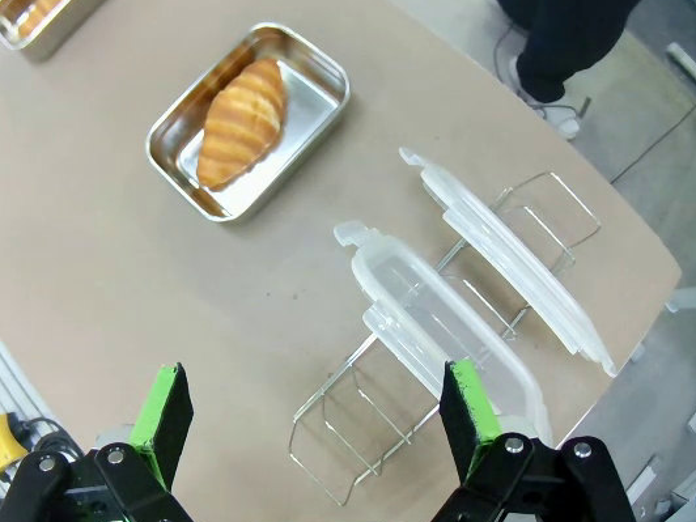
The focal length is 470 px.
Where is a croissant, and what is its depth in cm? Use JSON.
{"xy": [246, 117], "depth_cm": 43.9}
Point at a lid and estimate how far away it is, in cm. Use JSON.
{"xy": [467, 215], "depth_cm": 28.2}
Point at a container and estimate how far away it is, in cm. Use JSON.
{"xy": [315, 81], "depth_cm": 46.9}
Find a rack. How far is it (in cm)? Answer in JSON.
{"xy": [510, 203], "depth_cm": 42.4}
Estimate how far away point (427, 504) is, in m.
0.387
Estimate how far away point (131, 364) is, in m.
0.462
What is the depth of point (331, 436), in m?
0.416
